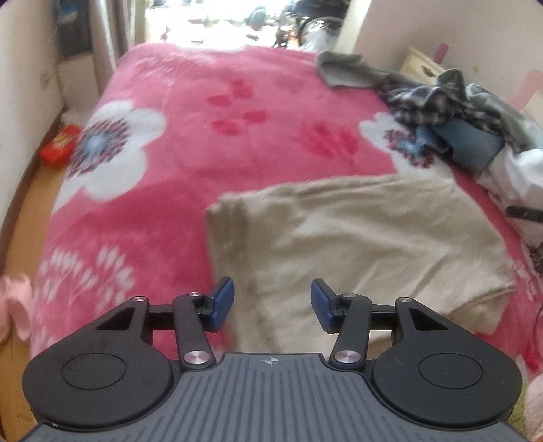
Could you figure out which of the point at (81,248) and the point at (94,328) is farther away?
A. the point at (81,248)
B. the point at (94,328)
A
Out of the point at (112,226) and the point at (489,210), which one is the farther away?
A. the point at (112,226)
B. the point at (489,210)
B
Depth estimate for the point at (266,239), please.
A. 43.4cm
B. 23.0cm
B
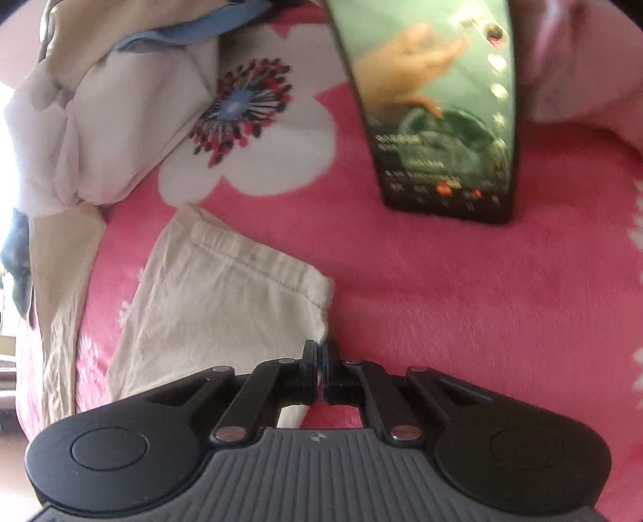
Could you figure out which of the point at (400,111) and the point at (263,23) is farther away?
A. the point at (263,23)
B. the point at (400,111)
A
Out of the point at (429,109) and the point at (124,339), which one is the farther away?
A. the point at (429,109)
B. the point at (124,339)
B
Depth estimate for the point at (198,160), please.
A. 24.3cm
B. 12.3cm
A
